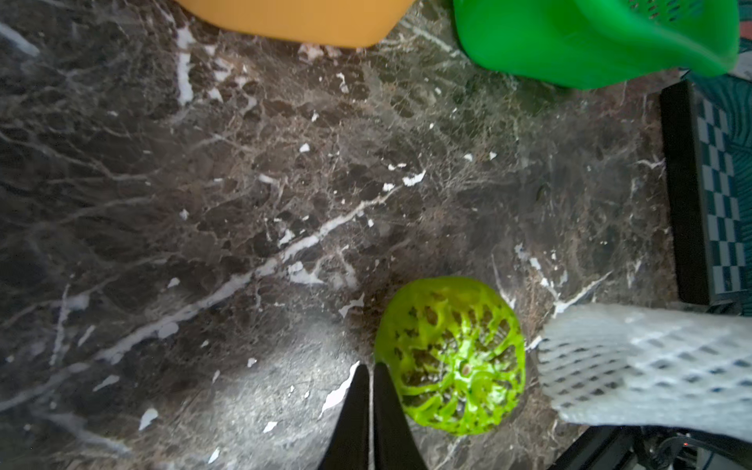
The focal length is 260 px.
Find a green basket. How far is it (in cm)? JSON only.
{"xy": [450, 353], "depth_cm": 11.4}
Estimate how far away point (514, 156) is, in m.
0.239
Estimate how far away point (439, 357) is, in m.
0.114
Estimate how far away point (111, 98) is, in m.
0.123
